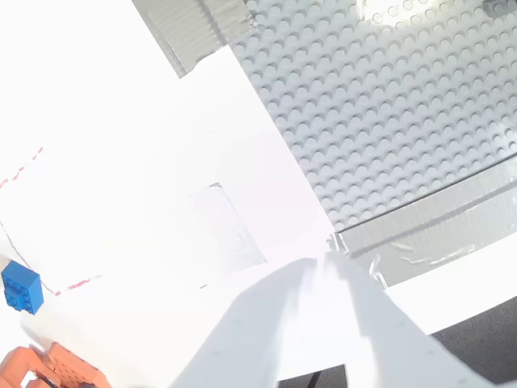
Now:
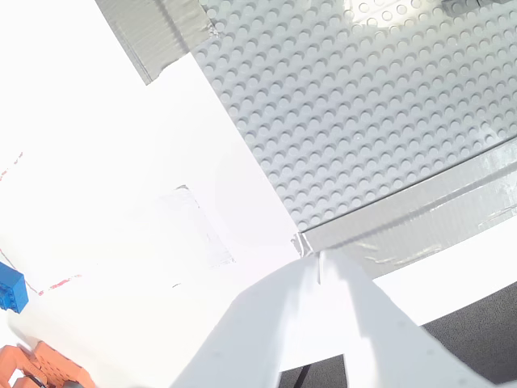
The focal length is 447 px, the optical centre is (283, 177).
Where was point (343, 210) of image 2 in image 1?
[381, 210]
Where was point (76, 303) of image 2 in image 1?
[95, 304]
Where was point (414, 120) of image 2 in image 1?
[454, 120]
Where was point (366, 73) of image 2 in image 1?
[409, 71]
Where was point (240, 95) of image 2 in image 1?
[280, 91]
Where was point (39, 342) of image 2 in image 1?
[53, 343]
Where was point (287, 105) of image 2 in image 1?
[328, 102]
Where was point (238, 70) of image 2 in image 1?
[279, 65]
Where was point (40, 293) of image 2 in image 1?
[57, 293]
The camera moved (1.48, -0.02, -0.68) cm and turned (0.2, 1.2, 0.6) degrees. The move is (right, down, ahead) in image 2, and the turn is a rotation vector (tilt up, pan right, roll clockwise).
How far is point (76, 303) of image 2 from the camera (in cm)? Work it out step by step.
Match in image 1: (95, 304)
Lens distortion: too large to triangulate
Estimated depth ≈ 29.5 cm
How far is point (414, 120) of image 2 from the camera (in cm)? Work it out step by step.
Match in image 1: (454, 120)
Lens distortion: too large to triangulate
Estimated depth ≈ 21.1 cm
